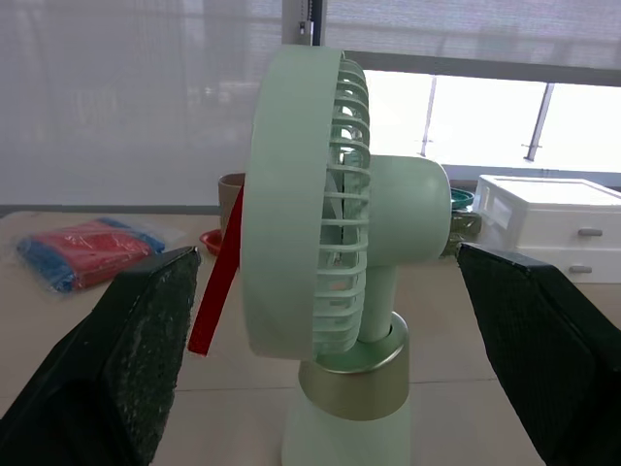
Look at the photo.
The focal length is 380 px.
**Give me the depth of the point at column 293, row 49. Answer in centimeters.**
Approximately 15.0 centimeters.

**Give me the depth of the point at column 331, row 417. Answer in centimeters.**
Approximately 20.1 centimeters.

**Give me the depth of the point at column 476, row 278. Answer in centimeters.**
Approximately 9.4 centimeters.

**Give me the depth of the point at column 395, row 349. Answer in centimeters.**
Approximately 20.6 centimeters.

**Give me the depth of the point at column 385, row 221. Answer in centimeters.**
Approximately 16.4 centimeters.

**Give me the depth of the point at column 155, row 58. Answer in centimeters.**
Approximately 63.9 centimeters.

